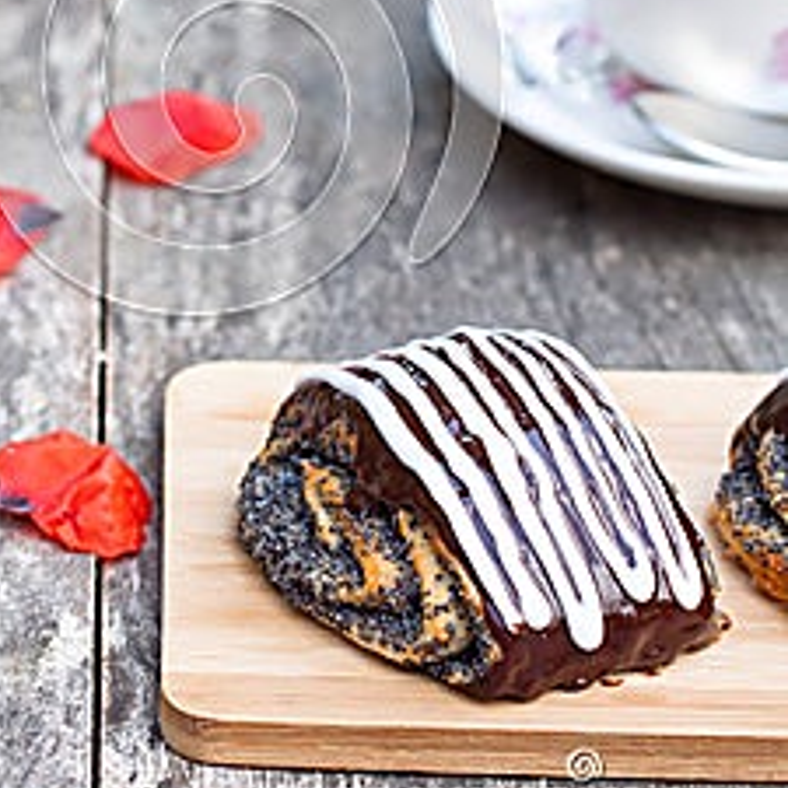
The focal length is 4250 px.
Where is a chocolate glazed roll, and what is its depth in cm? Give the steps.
Location: (478, 520)
Opposite edges: (267, 443), (723, 621)
Span in pixels = sqrt((723 - 267)^2 + (621 - 443)^2) = 490 px
Actual span: about 9.3 cm
Distance = focal length * actual span / span in pixels = 4250 * 9.3 / 490 = 80.7 cm
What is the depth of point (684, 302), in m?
0.96
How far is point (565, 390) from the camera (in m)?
0.83
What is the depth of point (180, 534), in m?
0.85
